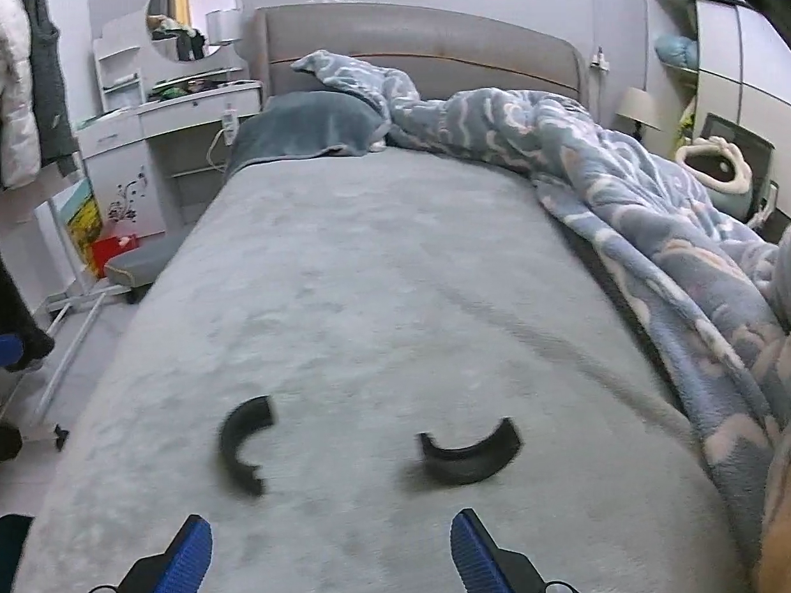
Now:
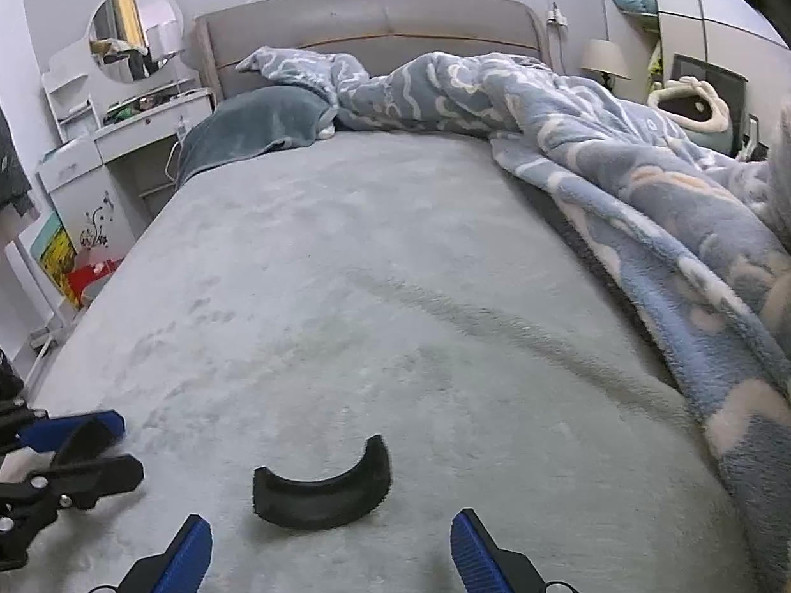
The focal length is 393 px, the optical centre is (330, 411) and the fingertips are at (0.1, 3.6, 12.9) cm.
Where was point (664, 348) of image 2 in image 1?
[678, 385]
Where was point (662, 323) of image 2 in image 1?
[679, 366]
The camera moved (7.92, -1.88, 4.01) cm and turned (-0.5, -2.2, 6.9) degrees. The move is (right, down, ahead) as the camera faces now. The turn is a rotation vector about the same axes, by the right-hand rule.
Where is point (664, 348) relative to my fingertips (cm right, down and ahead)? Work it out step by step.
In image 1: (678, 385)
Lens distortion: too large to triangulate
Depth by eye ≈ 15.6 cm
Right of the camera ≈ 18.5 cm
Down from the camera ≈ -3.5 cm
From the fingertips = (right, down, depth) - fingertips = (18.5, -3.5, 15.6) - (0.1, 3.6, 12.9) = (18.4, -7.1, 2.7) cm
Would closing now pinch that exact spot? no
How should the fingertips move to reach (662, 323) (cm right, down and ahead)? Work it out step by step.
In image 1: (679, 366)
Lens distortion: too large to triangulate
Depth by eye ≈ 15.7 cm
Right of the camera ≈ 18.6 cm
Down from the camera ≈ -4.9 cm
From the fingertips = (right, down, depth) - fingertips = (18.6, -4.9, 15.7) - (0.1, 3.6, 12.9) = (18.5, -8.5, 2.8) cm
Would closing now pinch that exact spot? no
